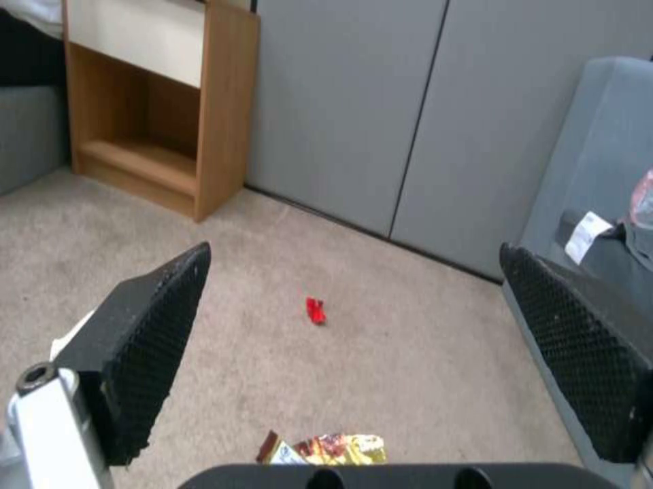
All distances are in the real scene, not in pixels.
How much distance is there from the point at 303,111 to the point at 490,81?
24.39 inches

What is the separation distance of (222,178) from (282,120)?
0.281 m

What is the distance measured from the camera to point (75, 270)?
0.685 metres

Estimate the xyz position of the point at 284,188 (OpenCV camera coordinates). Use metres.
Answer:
(-0.166, -0.160, 1.275)

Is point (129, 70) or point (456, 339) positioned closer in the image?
point (456, 339)

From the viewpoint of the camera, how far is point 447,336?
0.879m

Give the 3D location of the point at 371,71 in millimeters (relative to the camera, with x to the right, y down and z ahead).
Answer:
(146, -431, 1098)

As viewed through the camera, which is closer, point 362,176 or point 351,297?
point 351,297

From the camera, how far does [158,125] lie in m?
1.234

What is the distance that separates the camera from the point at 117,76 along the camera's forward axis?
1043mm

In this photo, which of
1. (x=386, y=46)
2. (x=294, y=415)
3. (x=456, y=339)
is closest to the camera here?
(x=294, y=415)

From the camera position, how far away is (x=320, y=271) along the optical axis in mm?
958

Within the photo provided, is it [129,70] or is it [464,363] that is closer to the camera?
[464,363]

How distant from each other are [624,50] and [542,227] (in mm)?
444

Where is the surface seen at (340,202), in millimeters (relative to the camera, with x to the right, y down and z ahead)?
(48, -116, 1252)

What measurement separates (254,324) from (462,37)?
899 mm

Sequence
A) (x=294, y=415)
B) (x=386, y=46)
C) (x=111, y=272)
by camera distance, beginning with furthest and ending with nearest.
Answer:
(x=386, y=46) → (x=111, y=272) → (x=294, y=415)

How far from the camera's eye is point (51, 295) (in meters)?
0.616

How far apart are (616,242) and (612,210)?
28.6 centimetres

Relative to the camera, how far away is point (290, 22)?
3.598 feet

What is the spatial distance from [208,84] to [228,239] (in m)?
0.319

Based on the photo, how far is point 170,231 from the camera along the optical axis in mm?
897

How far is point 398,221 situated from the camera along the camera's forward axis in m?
1.232
